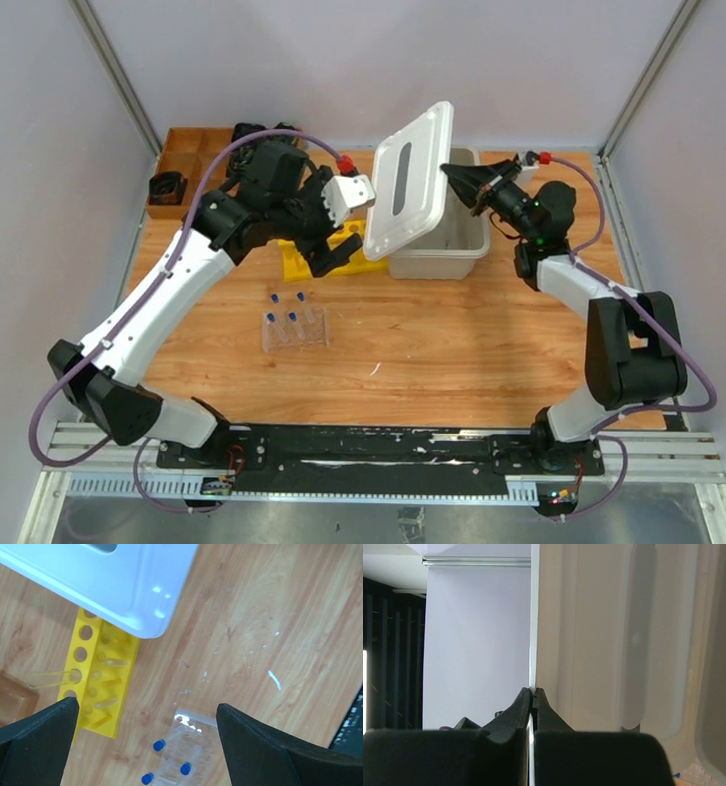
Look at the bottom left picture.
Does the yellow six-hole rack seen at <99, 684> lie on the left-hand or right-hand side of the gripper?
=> Left.
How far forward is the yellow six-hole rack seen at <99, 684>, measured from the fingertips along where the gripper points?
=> ~16.8 cm.
